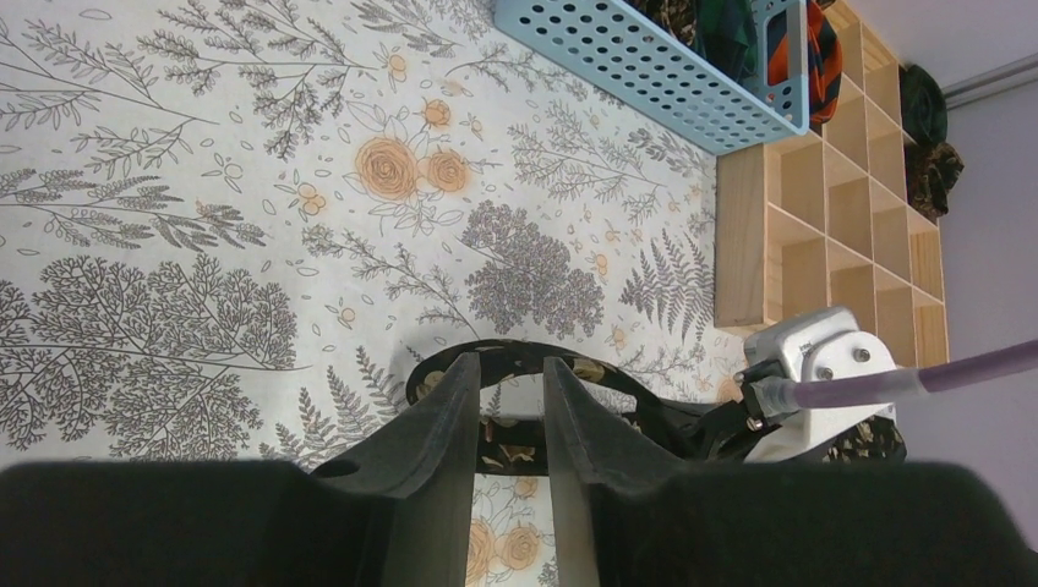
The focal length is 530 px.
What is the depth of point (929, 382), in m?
0.156
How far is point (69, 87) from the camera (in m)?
0.234
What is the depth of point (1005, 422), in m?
0.649
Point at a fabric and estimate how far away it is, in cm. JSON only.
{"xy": [935, 165], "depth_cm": 72.1}
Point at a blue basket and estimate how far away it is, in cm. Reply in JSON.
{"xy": [593, 36], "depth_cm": 37.2}
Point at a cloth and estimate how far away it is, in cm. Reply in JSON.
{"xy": [924, 109], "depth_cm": 72.9}
